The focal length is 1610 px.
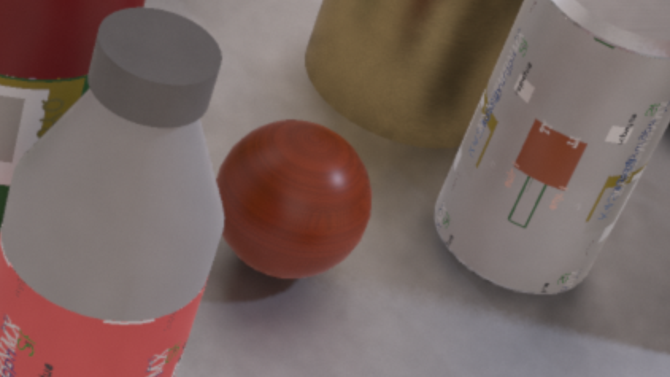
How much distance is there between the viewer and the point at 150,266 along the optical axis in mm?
397

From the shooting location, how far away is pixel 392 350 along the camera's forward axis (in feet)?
1.88

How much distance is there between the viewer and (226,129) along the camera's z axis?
64.1cm

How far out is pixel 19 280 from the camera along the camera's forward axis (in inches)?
16.06

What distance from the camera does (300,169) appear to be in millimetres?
548

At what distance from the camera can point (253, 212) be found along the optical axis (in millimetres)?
550

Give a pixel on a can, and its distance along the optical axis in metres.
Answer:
(570, 115), 0.561 metres

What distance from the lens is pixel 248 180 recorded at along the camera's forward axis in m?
0.55

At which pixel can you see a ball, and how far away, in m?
[294, 199], 0.546 m

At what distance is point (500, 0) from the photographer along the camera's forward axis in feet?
2.06

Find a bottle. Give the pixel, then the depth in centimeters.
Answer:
(94, 291), 39.9 centimeters
